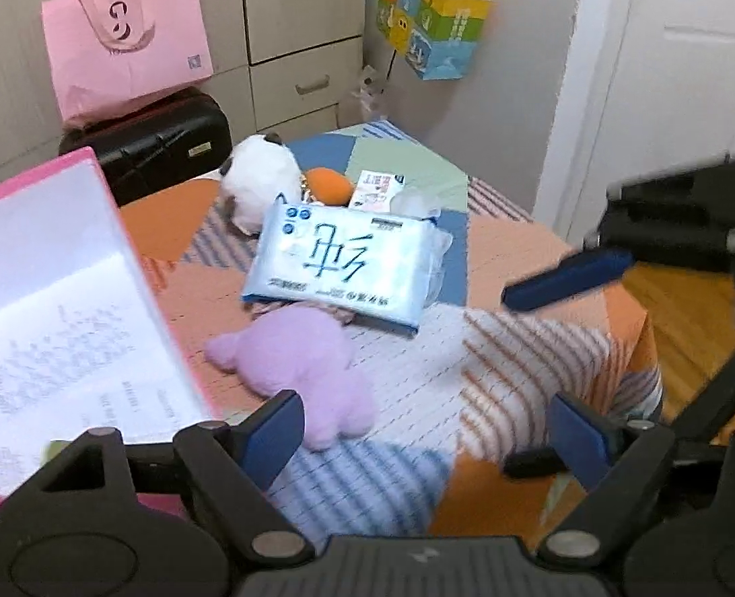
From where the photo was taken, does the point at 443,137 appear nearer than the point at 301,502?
No

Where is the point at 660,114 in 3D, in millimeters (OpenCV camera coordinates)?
(677, -432, 973)

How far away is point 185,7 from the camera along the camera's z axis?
0.798 metres

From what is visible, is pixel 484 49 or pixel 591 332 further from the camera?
pixel 484 49

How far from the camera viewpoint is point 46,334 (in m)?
0.345

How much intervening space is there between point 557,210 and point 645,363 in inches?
28.19

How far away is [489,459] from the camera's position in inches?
11.42

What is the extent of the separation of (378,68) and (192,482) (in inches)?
53.03

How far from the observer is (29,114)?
809mm

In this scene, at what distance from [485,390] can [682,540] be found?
0.893 feet

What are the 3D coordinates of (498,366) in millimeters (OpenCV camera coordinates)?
(89, 47, 333)

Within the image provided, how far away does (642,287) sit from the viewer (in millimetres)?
1291

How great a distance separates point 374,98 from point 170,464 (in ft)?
4.214

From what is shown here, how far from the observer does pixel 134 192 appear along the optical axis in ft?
2.831

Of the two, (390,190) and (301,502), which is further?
(390,190)

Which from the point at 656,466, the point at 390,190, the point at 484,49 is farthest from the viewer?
the point at 484,49

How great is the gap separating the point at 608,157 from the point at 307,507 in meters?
1.019

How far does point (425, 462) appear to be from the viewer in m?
0.285

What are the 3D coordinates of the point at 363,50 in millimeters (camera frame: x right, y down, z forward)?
(-25, -679, 1263)

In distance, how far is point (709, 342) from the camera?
3.725ft

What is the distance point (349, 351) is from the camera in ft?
1.060

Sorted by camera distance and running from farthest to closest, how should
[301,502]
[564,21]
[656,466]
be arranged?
[564,21] → [301,502] → [656,466]

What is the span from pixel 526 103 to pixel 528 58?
0.092m
